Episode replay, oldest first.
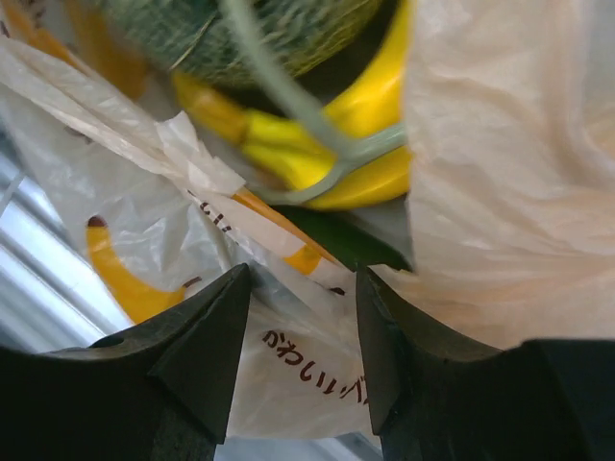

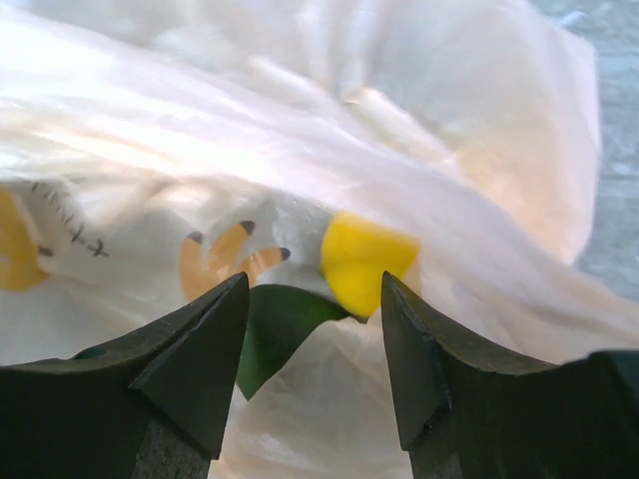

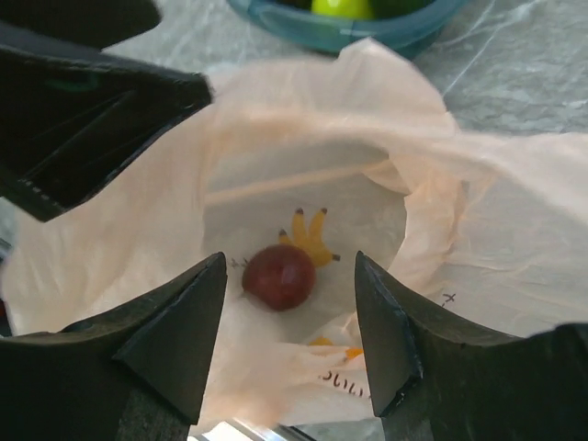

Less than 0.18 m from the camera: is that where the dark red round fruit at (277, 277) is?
No.
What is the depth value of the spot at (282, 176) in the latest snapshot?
Maybe 0.357 m.
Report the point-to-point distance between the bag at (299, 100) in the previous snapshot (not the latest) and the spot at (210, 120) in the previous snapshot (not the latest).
I get 0.043 m.
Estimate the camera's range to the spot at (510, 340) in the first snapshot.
0.158 m, roughly.
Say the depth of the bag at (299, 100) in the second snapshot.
Somewhere near 0.188 m.
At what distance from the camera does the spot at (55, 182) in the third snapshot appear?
Looks like 0.136 m.
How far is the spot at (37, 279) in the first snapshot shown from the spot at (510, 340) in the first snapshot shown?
Just about 0.264 m.
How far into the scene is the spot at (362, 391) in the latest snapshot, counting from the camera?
It's roughly 0.244 m from the lens.
